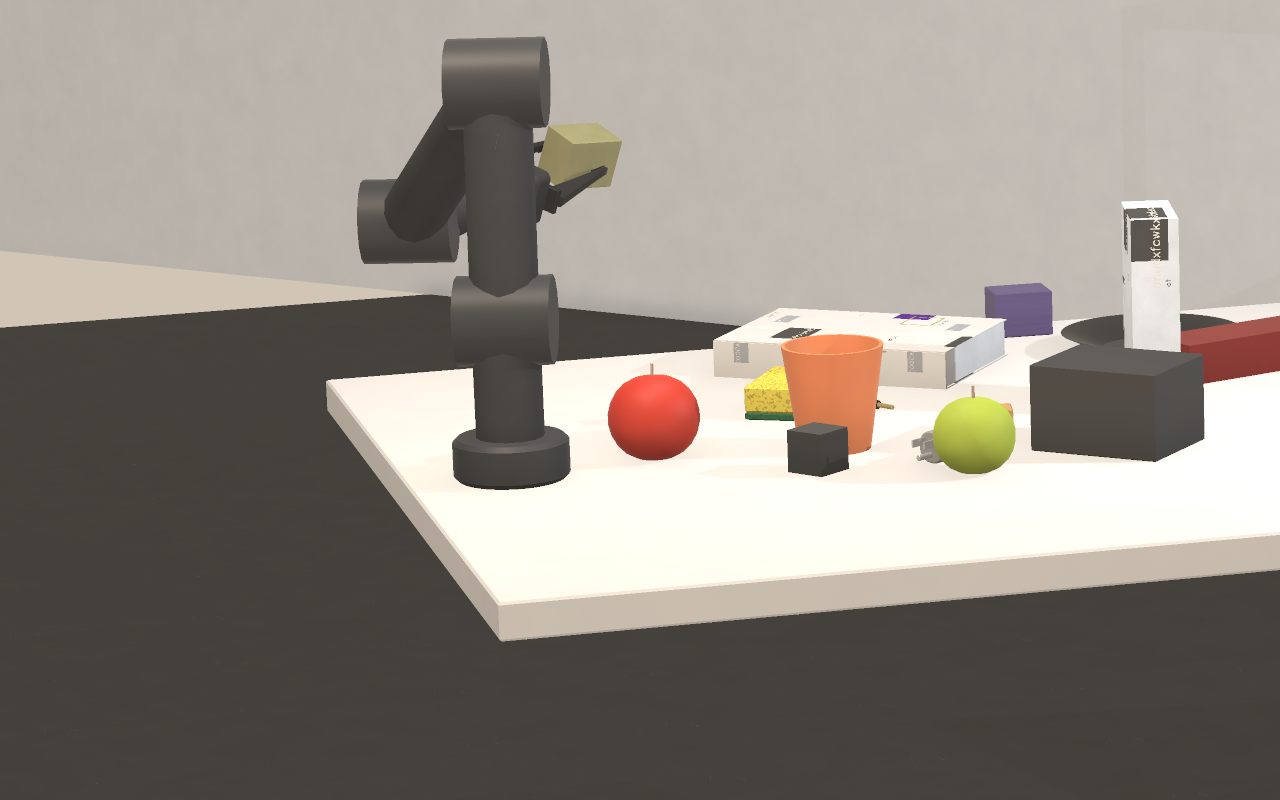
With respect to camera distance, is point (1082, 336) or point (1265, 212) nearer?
point (1082, 336)

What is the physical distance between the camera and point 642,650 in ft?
21.353

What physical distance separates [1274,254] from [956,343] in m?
3.576

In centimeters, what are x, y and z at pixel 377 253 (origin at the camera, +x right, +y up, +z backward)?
(-22.7, 12.6, -437.3)

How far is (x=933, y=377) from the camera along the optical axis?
4407 mm

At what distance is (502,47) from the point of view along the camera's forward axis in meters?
4.055

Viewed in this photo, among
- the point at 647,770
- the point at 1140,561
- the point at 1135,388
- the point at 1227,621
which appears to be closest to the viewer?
the point at 1140,561

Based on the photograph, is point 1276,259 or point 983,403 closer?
point 983,403

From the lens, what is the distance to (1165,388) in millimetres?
4101

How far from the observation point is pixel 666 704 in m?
6.251

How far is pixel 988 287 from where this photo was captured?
4.637 metres

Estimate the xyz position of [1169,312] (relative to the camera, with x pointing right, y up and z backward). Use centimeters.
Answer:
(44.4, 7.3, -424.5)

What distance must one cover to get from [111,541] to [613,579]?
350.5 cm

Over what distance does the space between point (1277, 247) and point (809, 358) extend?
3885 mm

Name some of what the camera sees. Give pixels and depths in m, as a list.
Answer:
- cup [835, 383]: 4.144 m
- box [1117, 402]: 4.105 m

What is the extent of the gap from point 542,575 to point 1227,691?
8.326 ft

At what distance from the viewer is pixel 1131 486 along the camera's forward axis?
401.7 centimetres

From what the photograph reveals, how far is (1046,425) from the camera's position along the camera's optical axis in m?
4.144
